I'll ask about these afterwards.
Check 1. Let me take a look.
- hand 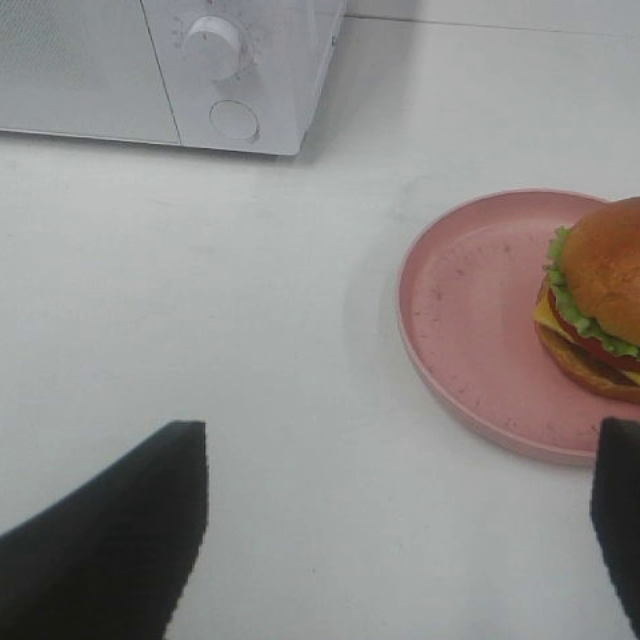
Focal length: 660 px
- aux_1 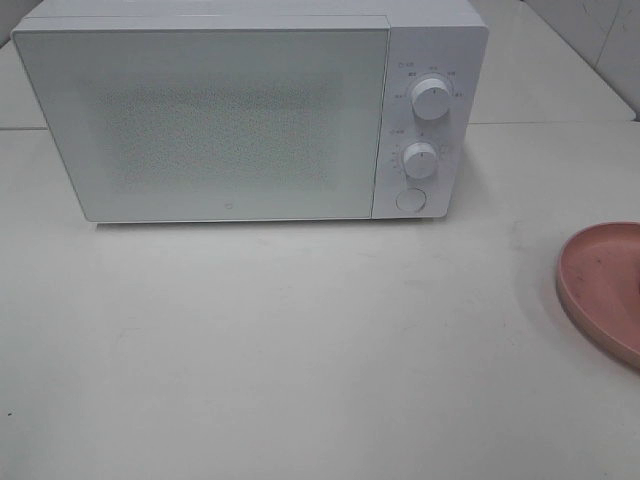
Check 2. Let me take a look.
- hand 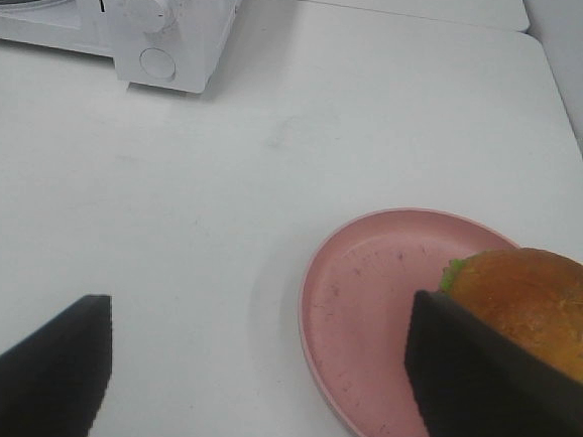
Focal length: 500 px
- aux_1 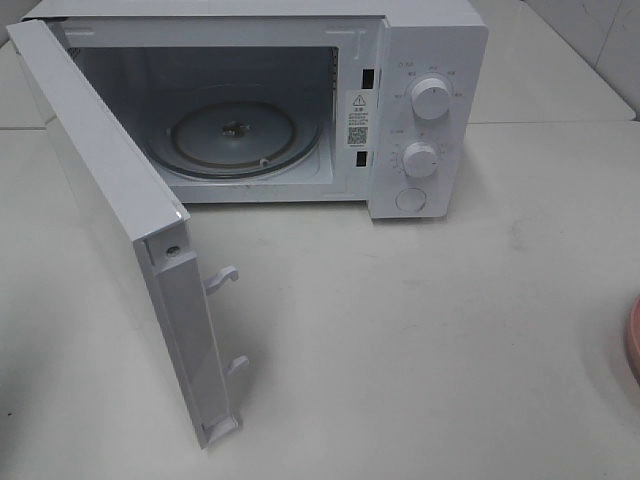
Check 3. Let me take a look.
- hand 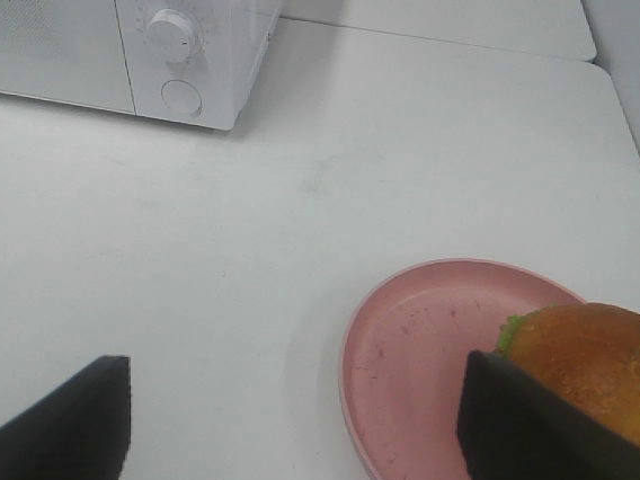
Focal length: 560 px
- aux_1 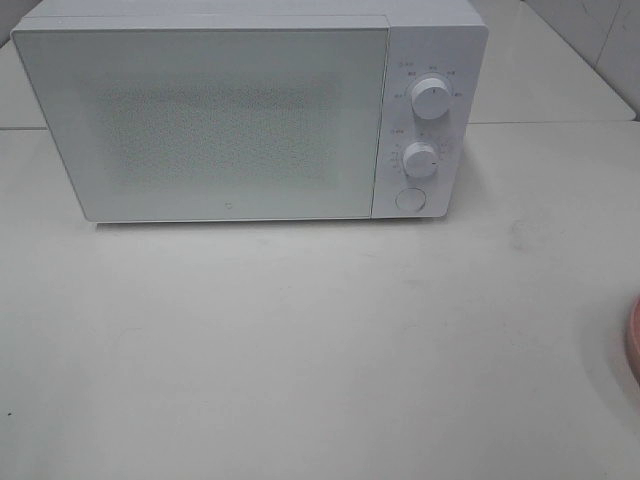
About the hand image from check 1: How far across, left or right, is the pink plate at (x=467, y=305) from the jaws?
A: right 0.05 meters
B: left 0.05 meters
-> A
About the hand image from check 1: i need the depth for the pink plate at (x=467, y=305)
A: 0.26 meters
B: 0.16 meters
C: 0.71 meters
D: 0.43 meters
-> D
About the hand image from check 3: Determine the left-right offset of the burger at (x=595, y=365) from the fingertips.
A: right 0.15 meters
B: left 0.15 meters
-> A
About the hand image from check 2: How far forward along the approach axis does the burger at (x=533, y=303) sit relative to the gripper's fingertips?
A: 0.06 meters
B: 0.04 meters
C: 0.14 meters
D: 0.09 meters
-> C
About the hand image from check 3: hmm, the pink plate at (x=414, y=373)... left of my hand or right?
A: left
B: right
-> B
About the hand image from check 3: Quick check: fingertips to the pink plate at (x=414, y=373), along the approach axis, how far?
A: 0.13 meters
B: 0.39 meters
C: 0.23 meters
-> C
